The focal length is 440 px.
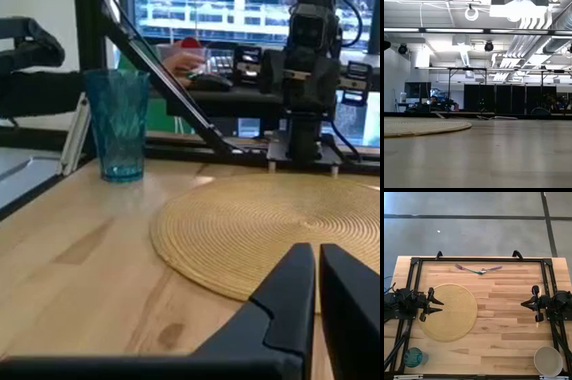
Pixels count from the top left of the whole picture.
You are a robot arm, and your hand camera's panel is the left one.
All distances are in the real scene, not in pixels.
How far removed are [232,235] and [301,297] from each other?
0.443 meters

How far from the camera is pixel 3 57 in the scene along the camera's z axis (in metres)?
0.838

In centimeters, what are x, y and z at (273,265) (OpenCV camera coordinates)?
(8.7, 7.8, 44.9)

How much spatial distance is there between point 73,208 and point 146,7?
3.013 metres

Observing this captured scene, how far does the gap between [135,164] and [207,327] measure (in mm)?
369

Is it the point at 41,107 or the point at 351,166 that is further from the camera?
the point at 41,107

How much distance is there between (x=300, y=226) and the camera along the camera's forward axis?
532mm

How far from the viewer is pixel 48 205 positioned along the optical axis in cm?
60.4

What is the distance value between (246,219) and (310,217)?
85mm

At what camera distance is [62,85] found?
2.779 feet

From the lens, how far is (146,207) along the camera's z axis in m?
0.595

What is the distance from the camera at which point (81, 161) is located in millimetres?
780

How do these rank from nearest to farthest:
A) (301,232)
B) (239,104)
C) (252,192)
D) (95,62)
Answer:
(301,232)
(252,192)
(95,62)
(239,104)

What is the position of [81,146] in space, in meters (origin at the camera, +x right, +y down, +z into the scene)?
(-0.172, -0.072, 0.765)

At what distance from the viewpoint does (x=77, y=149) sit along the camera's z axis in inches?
29.87

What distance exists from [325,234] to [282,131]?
0.379 m

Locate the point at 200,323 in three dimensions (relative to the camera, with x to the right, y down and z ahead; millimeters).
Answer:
(10, 111, 370)

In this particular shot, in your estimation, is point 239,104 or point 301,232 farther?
point 239,104

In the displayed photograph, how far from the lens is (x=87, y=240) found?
51.0 cm

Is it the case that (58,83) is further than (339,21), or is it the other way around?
(58,83)

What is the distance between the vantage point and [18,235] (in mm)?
528

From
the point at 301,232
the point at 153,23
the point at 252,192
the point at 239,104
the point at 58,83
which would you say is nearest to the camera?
the point at 301,232

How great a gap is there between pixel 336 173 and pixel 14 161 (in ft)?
1.729
